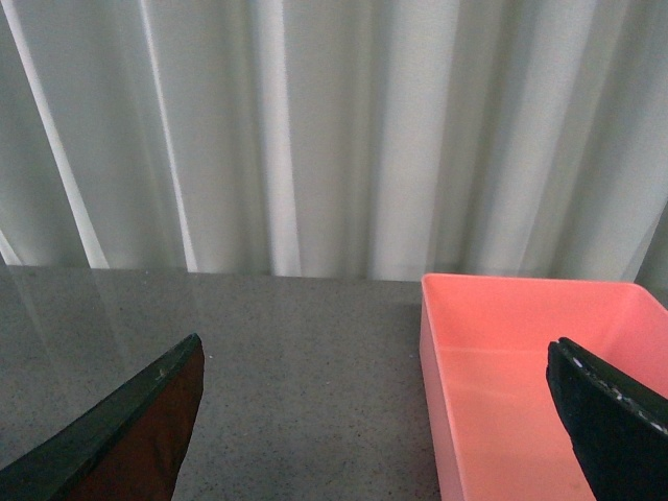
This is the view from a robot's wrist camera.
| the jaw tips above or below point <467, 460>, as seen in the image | above |
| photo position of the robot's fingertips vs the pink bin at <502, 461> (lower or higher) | higher |
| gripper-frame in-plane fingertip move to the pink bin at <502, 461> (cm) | right: 15.4; down: 30.2 |
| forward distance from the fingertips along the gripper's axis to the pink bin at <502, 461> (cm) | 16.9 |
